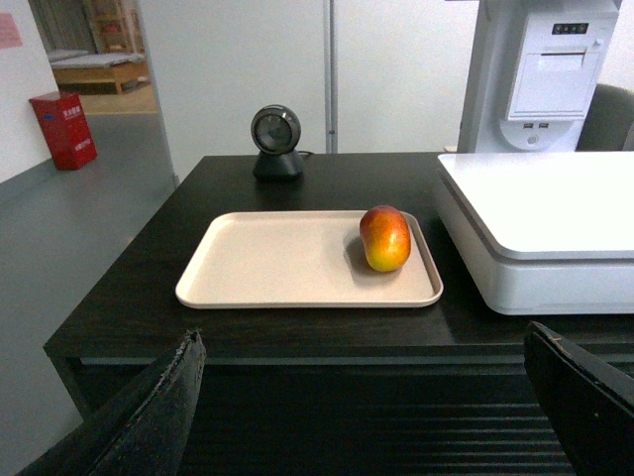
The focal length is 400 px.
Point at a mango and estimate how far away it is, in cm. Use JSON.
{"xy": [386, 239], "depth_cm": 46.3}
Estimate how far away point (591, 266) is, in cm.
36.8
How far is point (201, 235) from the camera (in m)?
0.58
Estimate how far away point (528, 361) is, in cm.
9.9
